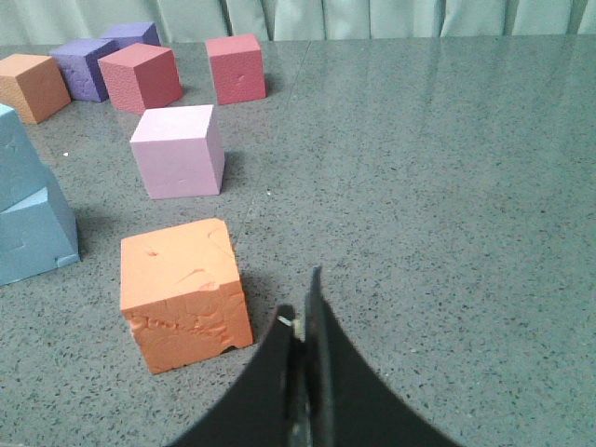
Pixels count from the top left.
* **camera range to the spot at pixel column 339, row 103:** 54.0 centimeters
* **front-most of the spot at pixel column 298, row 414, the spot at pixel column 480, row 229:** The spot at pixel column 298, row 414
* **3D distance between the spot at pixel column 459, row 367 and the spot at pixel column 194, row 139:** 25.7 centimeters
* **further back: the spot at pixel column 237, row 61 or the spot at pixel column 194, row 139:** The spot at pixel column 237, row 61
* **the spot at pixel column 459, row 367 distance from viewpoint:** 26.4 centimeters
